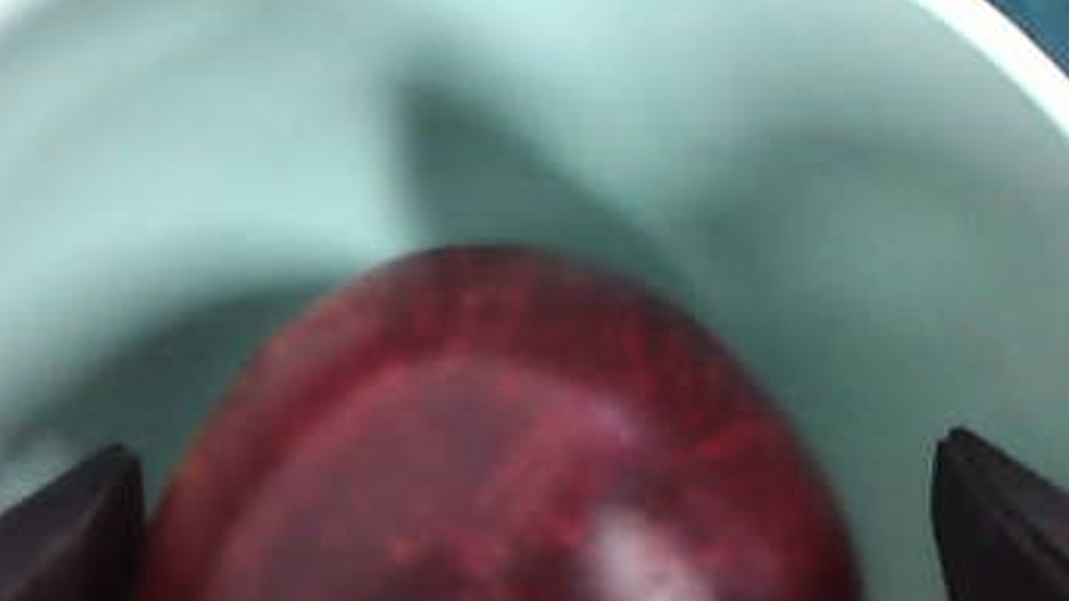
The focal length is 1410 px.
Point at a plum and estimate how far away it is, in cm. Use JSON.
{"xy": [497, 580], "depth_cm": 9.6}
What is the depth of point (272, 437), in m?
0.105
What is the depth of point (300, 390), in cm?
10.7
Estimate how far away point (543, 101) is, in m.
0.147
